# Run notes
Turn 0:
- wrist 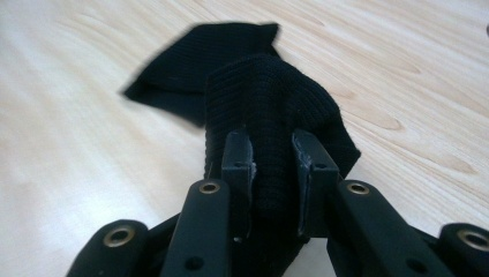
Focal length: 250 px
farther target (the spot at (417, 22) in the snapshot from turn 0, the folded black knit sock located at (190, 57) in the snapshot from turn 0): the spot at (417, 22) in the snapshot from turn 0
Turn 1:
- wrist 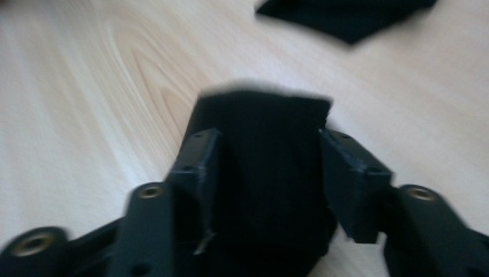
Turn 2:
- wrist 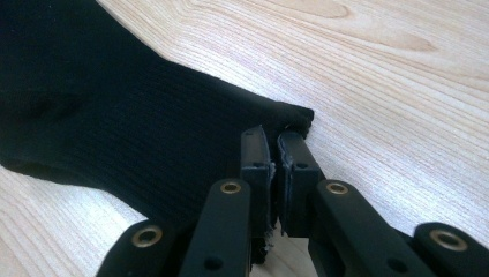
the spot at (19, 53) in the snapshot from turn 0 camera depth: 24.7 cm
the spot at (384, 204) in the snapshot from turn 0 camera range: 6.2 cm
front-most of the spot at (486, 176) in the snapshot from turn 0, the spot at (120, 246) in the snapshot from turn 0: the spot at (120, 246) in the snapshot from turn 0
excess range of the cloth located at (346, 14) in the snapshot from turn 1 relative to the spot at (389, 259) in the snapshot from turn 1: 10.7 cm
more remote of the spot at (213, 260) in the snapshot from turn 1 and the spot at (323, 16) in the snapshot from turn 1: the spot at (323, 16) in the snapshot from turn 1
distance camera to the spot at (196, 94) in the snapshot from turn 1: 16.3 cm
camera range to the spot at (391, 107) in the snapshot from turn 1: 14.5 cm
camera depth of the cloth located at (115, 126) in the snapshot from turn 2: 11.2 cm
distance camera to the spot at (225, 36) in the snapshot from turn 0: 20.8 cm
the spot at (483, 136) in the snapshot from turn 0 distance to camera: 17.9 cm
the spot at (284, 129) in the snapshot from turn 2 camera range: 9.8 cm
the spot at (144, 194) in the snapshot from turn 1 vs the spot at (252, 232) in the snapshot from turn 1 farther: the spot at (252, 232) in the snapshot from turn 1
